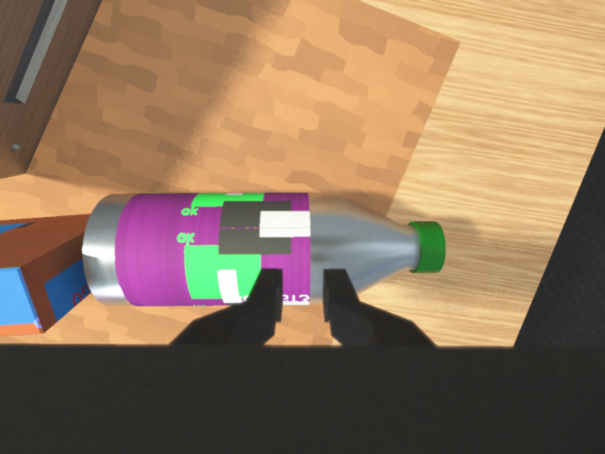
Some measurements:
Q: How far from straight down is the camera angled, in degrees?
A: 18
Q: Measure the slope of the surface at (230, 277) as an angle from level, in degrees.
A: 5
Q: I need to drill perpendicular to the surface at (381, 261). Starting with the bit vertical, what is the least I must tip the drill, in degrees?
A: 28
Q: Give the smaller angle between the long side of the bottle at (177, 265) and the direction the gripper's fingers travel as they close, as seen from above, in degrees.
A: 0
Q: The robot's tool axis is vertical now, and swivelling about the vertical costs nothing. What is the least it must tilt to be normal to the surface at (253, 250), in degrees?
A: 21
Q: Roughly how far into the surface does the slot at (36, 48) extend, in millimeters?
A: 5
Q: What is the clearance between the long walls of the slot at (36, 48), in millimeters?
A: 14
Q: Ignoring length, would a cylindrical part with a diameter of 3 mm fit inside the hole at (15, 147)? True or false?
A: True.
